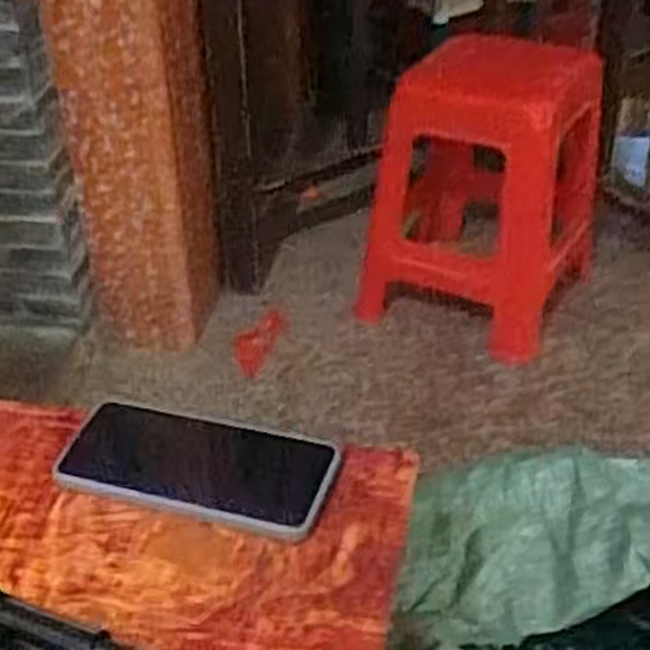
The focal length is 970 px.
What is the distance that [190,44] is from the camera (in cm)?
159.7

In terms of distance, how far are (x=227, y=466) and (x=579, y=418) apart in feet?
3.79

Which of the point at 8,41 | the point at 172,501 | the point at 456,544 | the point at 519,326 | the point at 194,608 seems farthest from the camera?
the point at 519,326

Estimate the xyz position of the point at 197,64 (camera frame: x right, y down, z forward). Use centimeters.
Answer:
(-21.4, -41.7, 164.8)

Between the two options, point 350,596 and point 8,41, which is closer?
point 350,596

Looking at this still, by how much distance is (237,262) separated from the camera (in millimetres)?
1989

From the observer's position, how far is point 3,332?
65.93 inches

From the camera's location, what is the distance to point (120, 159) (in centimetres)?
159.9

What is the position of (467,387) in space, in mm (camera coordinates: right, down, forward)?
(237, 111, 1700)

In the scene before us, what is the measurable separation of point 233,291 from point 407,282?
0.35 metres

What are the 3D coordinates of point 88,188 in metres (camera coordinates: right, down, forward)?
(-0.391, -0.221, 1.610)

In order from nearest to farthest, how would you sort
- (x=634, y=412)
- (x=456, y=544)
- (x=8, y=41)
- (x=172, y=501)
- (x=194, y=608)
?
(x=194, y=608), (x=172, y=501), (x=456, y=544), (x=8, y=41), (x=634, y=412)

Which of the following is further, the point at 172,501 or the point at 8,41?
the point at 8,41

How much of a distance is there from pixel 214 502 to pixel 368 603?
108 millimetres

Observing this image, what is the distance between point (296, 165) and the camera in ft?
6.61

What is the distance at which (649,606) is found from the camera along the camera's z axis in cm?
82.9

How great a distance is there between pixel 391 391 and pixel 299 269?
1.800ft

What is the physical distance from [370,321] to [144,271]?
42.4cm

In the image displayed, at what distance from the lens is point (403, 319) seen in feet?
6.03

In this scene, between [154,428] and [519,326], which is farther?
[519,326]

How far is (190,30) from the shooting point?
1.58 metres

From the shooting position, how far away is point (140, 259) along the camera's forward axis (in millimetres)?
1711

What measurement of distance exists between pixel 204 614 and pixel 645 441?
47.97 inches
